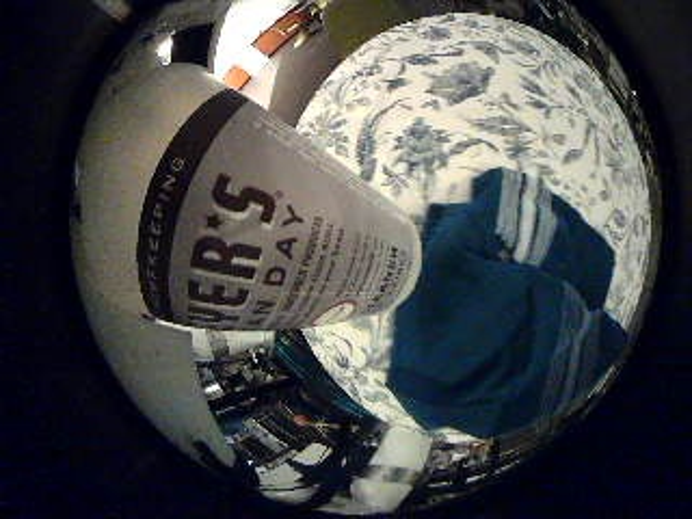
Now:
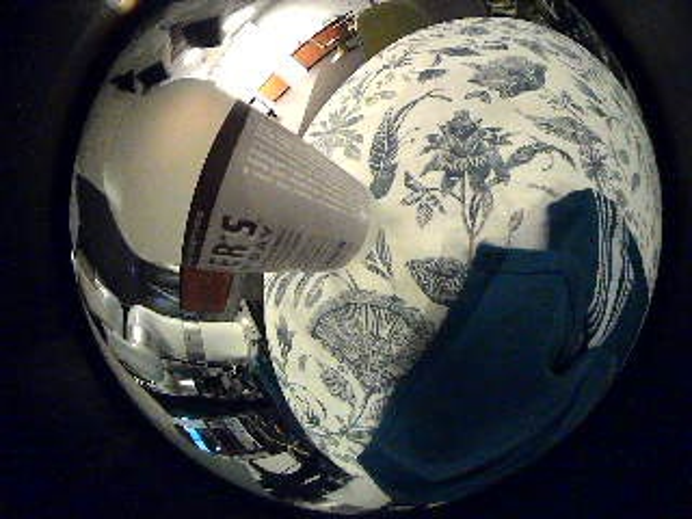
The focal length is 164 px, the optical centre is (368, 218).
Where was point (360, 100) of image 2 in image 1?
[341, 106]
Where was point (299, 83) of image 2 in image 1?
[261, 72]
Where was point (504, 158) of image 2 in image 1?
[445, 151]
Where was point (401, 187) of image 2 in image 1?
[380, 174]
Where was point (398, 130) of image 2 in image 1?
[375, 133]
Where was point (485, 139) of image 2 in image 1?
[433, 139]
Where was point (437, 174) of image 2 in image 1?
[403, 164]
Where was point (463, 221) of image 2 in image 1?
[420, 192]
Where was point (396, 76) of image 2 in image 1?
[369, 84]
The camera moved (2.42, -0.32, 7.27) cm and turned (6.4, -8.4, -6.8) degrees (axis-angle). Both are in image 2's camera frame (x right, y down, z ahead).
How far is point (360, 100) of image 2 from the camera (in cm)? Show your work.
In image 1: (341, 106)
Lens distortion: too large to triangulate
Depth ≈ 20.4 cm
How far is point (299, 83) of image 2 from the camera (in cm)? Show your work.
In image 1: (261, 72)
Lens distortion: too large to triangulate
Depth ≈ 344.5 cm
